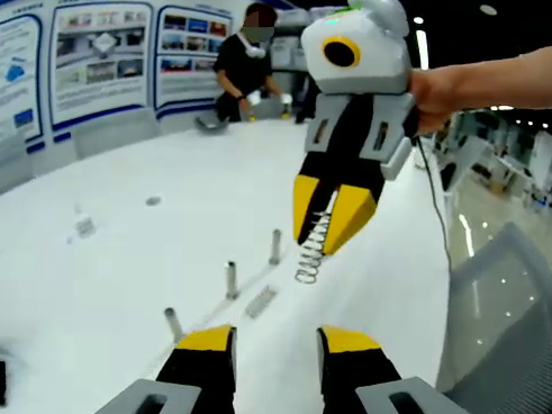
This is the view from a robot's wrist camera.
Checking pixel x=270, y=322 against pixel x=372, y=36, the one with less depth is pixel x=372, y=36.
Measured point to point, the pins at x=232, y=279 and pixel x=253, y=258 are 9.4 cm apart.
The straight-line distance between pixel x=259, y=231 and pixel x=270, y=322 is 19.0 cm.
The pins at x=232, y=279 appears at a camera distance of 26.9 cm.
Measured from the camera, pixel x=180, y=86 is 206.5 cm away.
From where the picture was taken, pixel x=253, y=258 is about 36.1 cm away.
